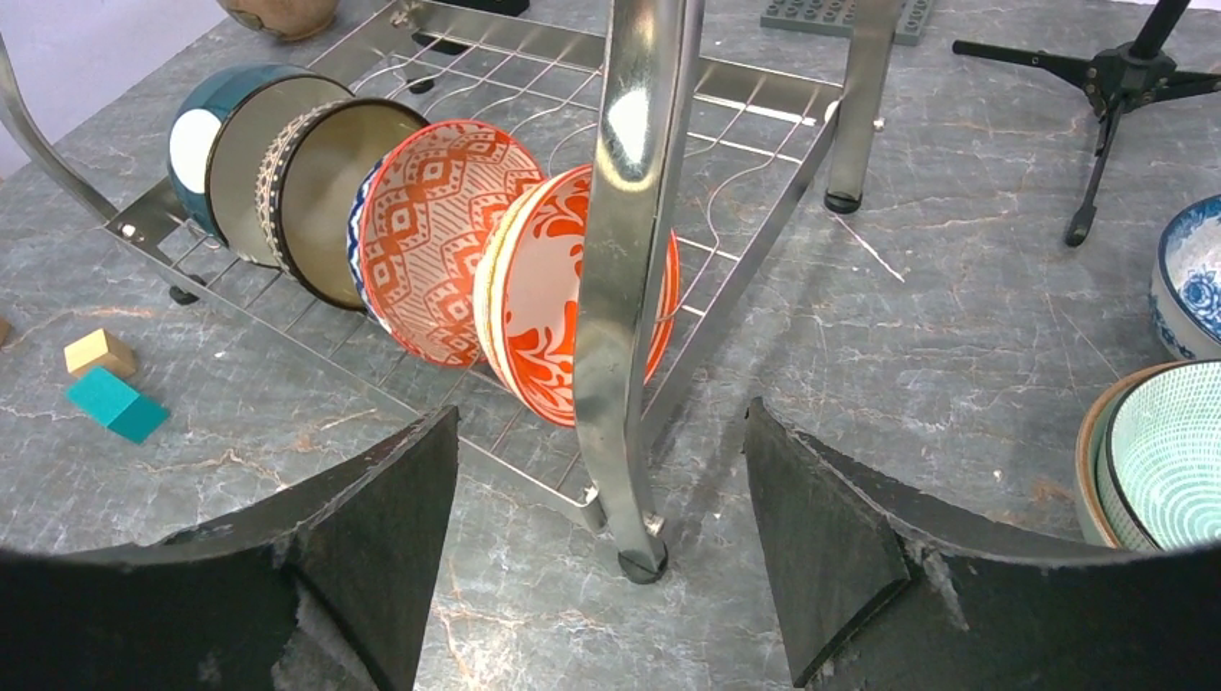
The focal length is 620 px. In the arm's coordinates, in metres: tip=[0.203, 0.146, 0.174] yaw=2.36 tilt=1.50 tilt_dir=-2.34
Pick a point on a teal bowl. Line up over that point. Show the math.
Teal bowl: at (252, 97)
Where the gripper would land: (657, 592)
Error right in the picture ~ -0.180 m
Error up in the picture ~ 0.204 m
Picture right, in the arm's axes = (cos(yaw), sin(yaw)) = (cos(2.36), sin(2.36)) = (-0.710, 0.704)
Picture up, in the arm's axes = (-sin(yaw), cos(yaw)) = (-0.704, -0.710)
Move = error right * picture right + error up * picture up = -0.180 * (-0.710, 0.704) + 0.204 * (-0.704, -0.710) = (-0.016, -0.272) m
New position = tip + move = (0.203, 0.146) + (-0.016, -0.272) = (0.187, -0.126) m
Length of the move = sqrt((-0.016)**2 + (-0.272)**2) = 0.272 m
Lined up to begin with (within 0.02 m)? 0.272 >= 0.02, so no
